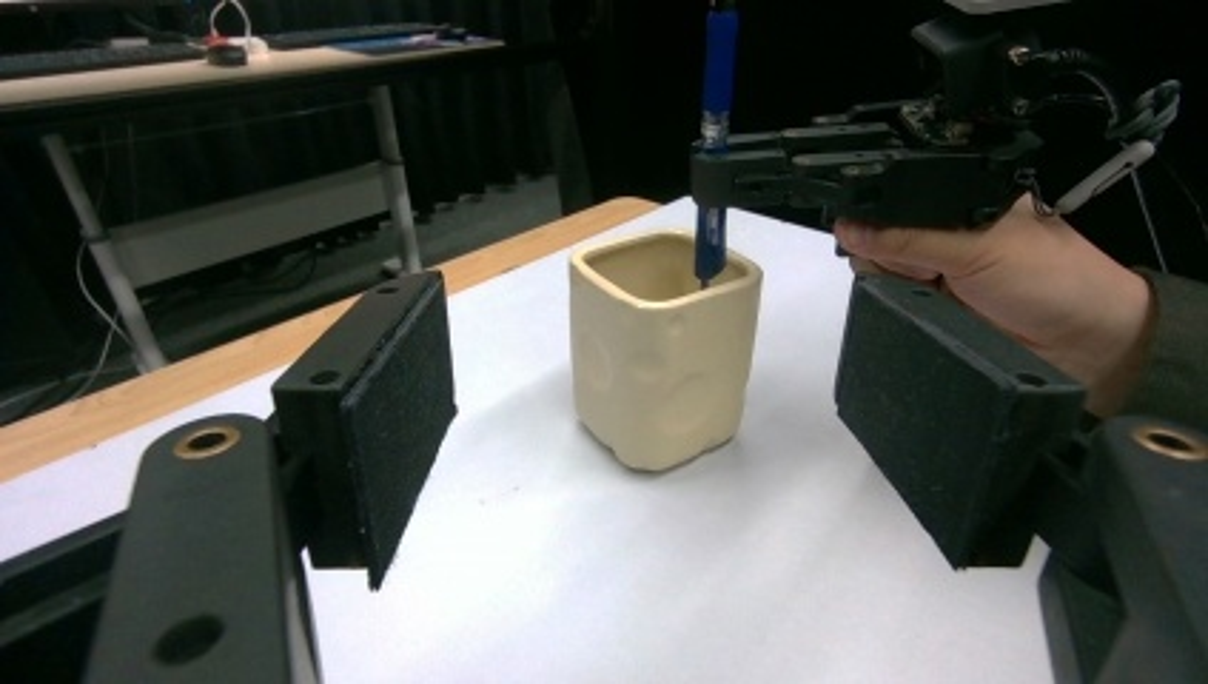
Operator: What's the actual width across the cream square cup?
Robot: about 0.094 metres
Operator: Distance of the blue pen from the lens?
Robot: about 0.273 metres
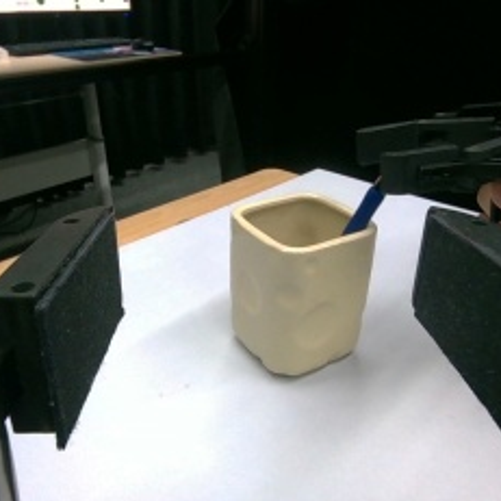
Operator: Distance of the desk leg at (92, 98) from the lens?
Robot: about 1.731 metres
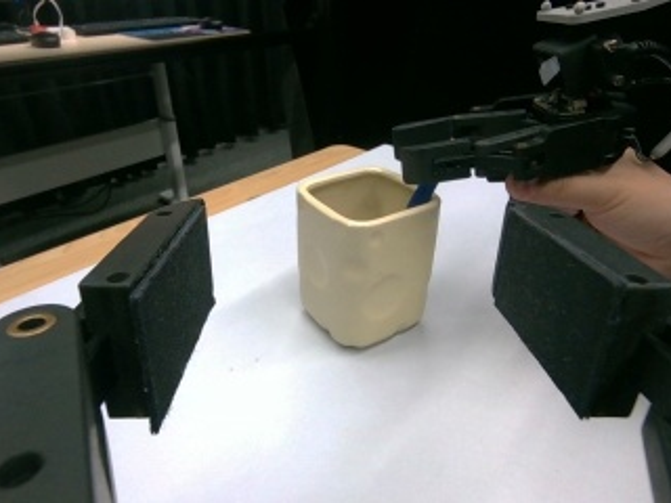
Operator: Distance of the cream square cup from the lens?
Robot: about 0.281 metres
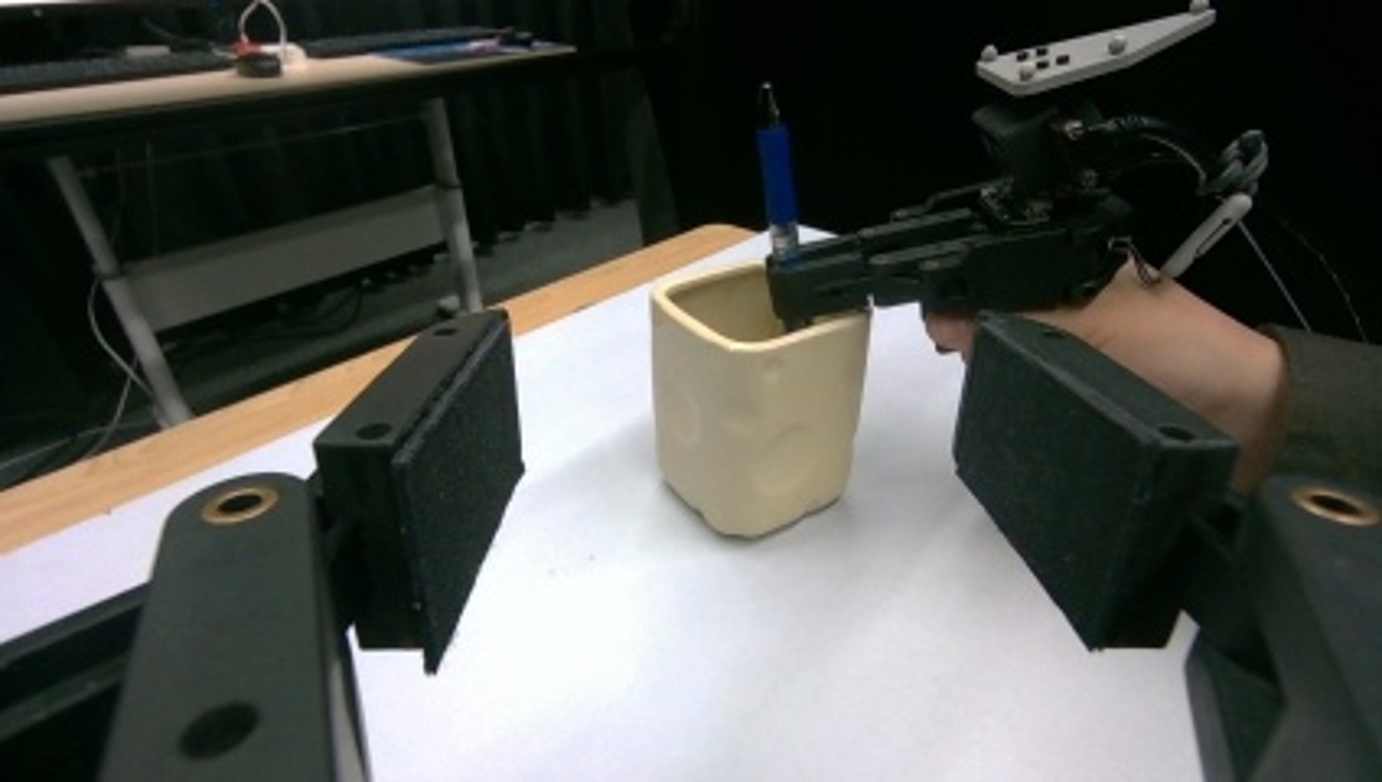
Operator: Distance of the cream square cup from the lens?
Robot: about 0.287 metres
